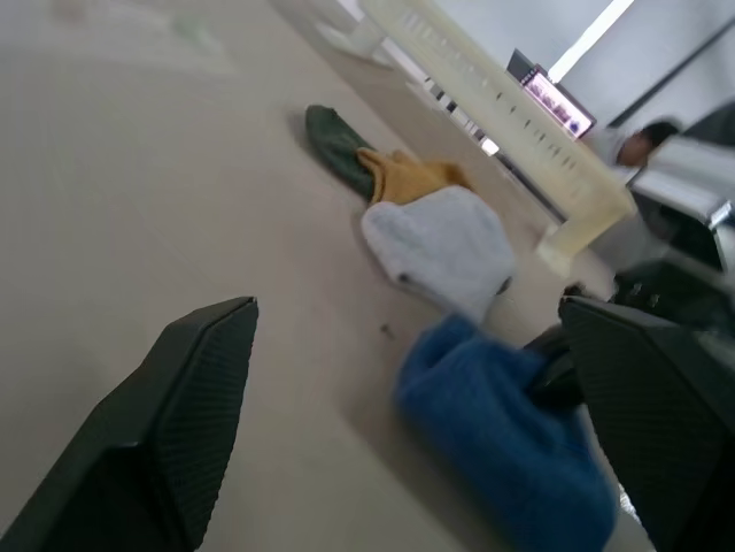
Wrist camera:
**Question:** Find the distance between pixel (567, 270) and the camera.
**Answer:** About 48.5 centimetres.

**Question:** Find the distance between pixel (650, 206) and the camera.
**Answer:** About 18.5 centimetres.

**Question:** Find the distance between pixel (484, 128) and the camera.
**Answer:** About 43.1 centimetres.

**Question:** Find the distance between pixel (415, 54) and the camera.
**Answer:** About 43.9 centimetres.

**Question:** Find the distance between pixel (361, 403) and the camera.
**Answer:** About 16.0 centimetres.

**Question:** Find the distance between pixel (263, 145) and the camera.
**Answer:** About 25.4 centimetres.

